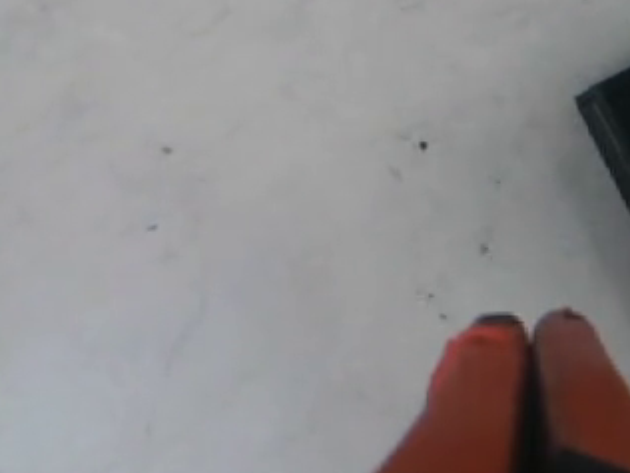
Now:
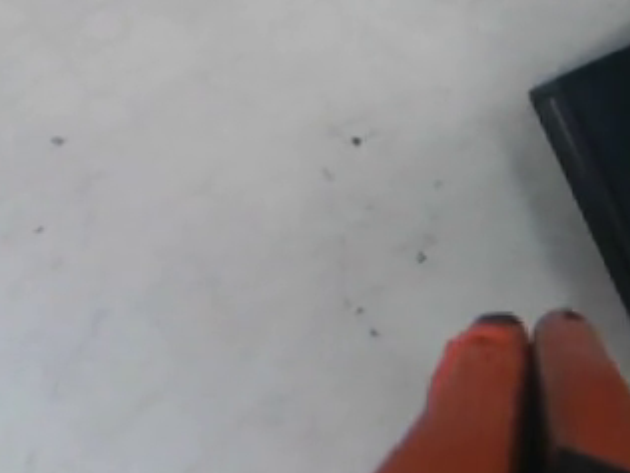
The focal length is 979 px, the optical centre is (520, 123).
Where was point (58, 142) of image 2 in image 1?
[166, 151]
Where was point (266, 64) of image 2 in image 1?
[342, 80]
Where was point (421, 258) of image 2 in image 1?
[484, 249]
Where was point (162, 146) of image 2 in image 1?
[254, 154]
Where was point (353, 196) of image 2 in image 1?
[421, 195]
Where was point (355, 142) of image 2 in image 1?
[422, 146]
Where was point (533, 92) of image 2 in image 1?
[578, 97]
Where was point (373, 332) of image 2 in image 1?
[442, 316]
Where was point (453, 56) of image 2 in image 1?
[506, 69]
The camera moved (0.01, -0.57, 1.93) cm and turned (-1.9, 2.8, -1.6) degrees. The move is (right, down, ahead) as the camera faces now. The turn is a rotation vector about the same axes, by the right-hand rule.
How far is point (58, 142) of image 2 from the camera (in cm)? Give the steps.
In image 1: (166, 151)
Lens distortion: small
Corrected for the turn = (166, 151) rotated by (1.9, -2.8, 1.6) degrees = (111, 108)
Disparity in x = 111 - 58 = 53 px
Pixels from centre = 111 - 520 = -409 px
Depth = (focal length * move right - pixels from centre * move ahead) / disparity = (979 * 0.01 - (-409) * 1.93) / 53 = (9.79 - (-789.37)) / 53 = 799.16 / 53 = 15.1 cm
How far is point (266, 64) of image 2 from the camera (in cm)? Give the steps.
In image 1: (342, 80)
Lens distortion: small
Corrected for the turn = (342, 80) rotated by (1.9, -2.8, 1.6) degrees = (293, 41)
Disparity in x = 293 - 266 = 27 px
Pixels from centre = 293 - 520 = -227 px
Depth = (focal length * move right - pixels from centre * move ahead) / disparity = (979 * 0.01 - (-227) * 1.93) / 27 = (9.79 - (-438.11)) / 27 = 447.9 / 27 = 16.6 cm
